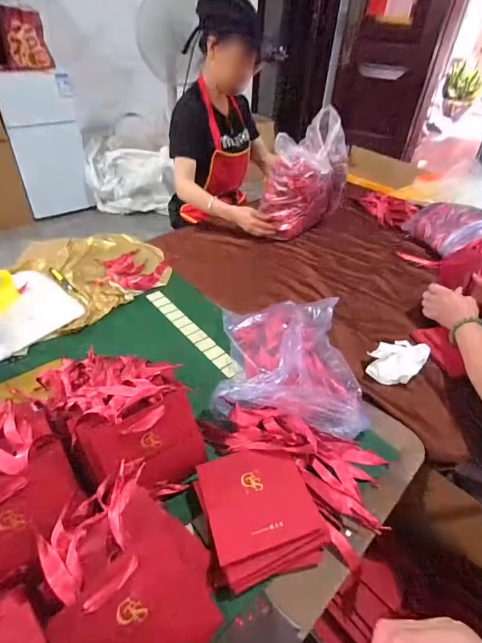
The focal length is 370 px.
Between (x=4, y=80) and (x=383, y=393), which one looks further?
(x=4, y=80)

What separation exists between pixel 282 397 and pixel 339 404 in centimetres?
9.1

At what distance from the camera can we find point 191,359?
0.746 metres

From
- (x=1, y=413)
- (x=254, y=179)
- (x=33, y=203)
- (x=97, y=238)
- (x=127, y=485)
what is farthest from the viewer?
(x=33, y=203)

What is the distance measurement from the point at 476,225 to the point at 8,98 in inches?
83.96

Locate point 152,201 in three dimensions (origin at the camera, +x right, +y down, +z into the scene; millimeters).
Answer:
(-530, -723, 2224)

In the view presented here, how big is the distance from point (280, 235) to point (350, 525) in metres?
0.879

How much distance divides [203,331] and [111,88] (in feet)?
6.409

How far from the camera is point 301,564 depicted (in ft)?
1.539

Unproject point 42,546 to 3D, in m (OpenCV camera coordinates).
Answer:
(-0.227, 0.257, 0.424)

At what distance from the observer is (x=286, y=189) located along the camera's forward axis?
108.8cm

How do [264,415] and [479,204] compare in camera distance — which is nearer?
[264,415]

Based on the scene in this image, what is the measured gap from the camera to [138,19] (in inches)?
75.21

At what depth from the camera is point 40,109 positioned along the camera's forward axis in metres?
1.895

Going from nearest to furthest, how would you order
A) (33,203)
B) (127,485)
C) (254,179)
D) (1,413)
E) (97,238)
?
(127,485) < (1,413) < (97,238) < (254,179) < (33,203)

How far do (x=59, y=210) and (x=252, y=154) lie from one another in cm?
129.8

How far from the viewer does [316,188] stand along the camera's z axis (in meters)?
1.064

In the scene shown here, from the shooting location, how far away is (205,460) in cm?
55.7

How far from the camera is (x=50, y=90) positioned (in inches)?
74.10

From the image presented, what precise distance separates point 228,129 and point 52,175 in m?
1.267

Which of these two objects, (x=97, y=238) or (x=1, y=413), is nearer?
(x=1, y=413)

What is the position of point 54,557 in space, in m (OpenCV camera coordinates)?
(-0.207, 0.262, 0.411)

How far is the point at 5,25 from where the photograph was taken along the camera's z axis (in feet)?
5.484
